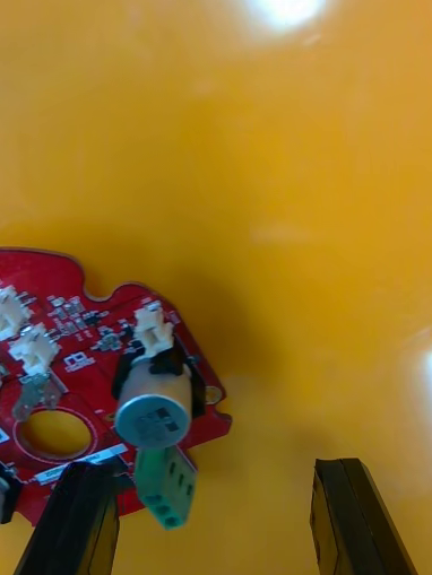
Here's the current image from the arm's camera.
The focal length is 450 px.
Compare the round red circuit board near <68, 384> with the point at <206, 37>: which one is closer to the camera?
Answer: Going with the point at <206, 37>.
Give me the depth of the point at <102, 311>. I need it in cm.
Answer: About 10.1 centimetres from the camera.
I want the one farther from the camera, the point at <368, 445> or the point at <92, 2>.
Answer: Farther: the point at <368, 445>
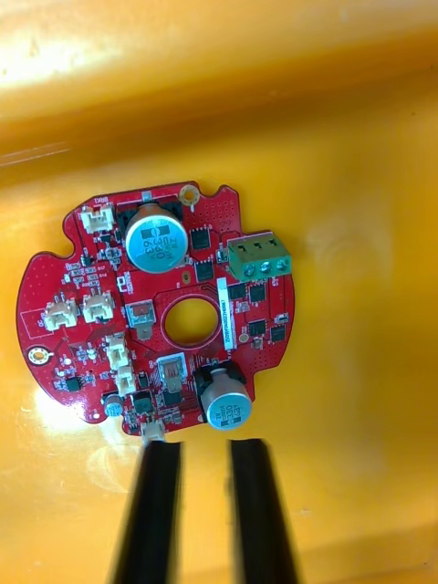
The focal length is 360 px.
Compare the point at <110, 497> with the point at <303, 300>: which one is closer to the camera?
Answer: Going with the point at <303, 300>.
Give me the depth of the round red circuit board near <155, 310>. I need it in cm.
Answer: About 12.3 centimetres from the camera.
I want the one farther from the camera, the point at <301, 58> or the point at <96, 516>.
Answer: Farther: the point at <96, 516>
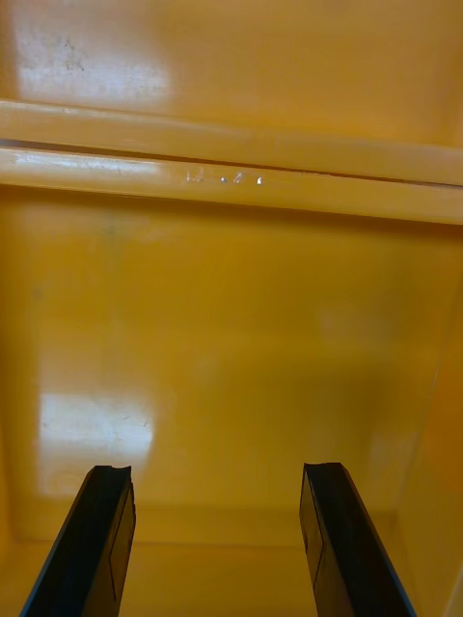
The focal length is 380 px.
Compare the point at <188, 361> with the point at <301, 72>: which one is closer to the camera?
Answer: Going with the point at <301, 72>.
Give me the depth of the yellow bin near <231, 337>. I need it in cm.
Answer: About 24.7 centimetres from the camera.
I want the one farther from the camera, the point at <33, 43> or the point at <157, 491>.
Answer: Farther: the point at <157, 491>
